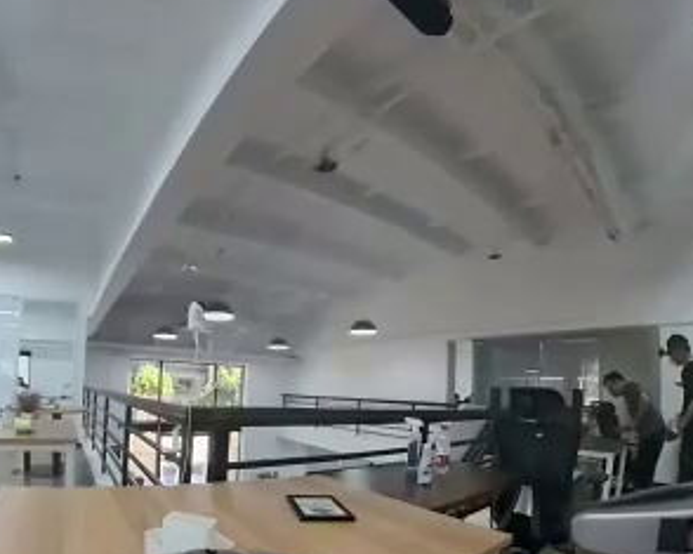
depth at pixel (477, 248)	680 centimetres.
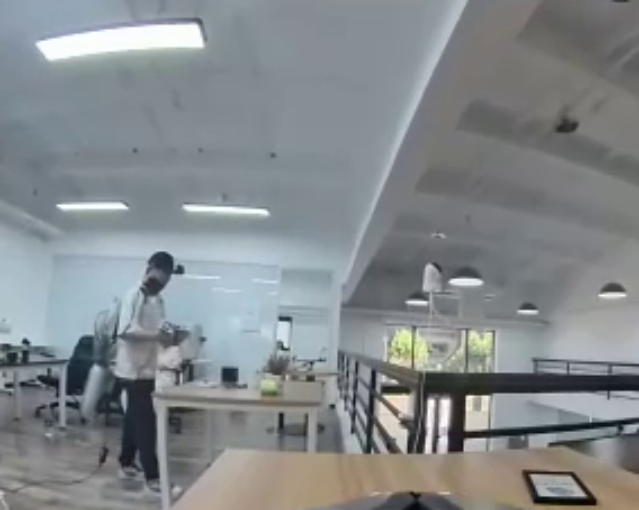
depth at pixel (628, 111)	252 centimetres.
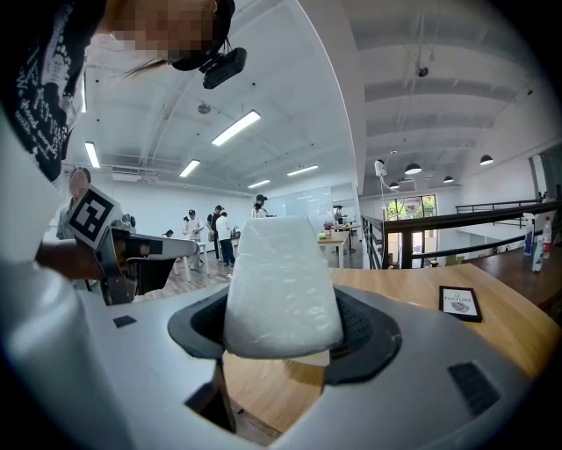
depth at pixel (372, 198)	506 centimetres.
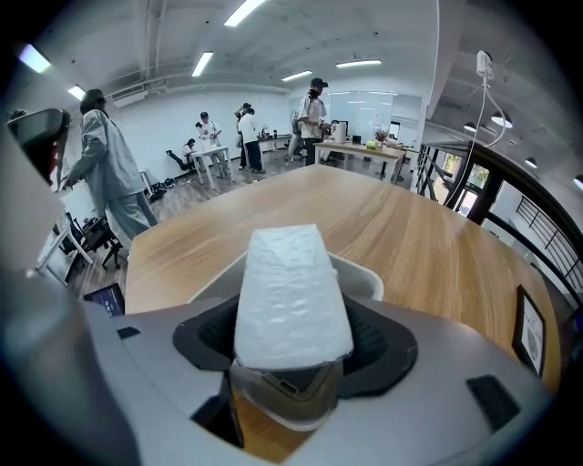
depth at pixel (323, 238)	24 centimetres.
